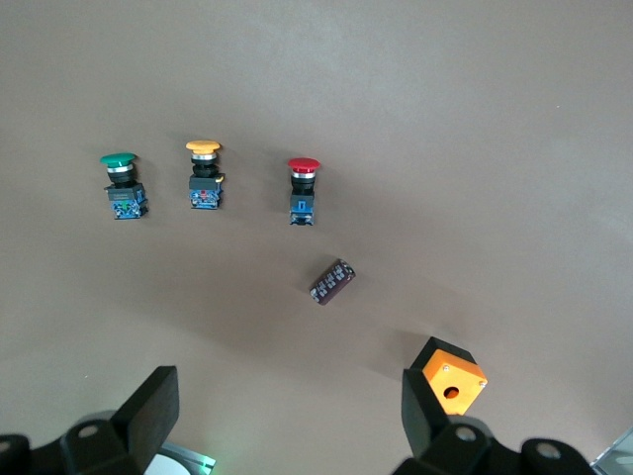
In your own frame, how far and which ways do you need to move to touch the green cap, in centimetres? A rough figure will do. Digits only. Positive means right and down and forward. (-23, -12, 31)
